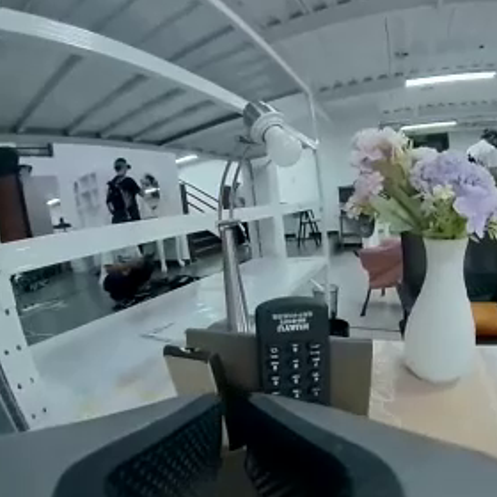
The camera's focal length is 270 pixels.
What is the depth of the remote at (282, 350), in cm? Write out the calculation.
True span ≈ 5.0 cm
Edges: (256, 350), (329, 350)
Apparent span = 329 - 256 = 73 px
Depth = focal length · true span / apparent span = 270 · 5.0 / 73 = 18.5 cm
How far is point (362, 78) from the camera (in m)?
3.403
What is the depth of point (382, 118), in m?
4.507
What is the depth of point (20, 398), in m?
0.338
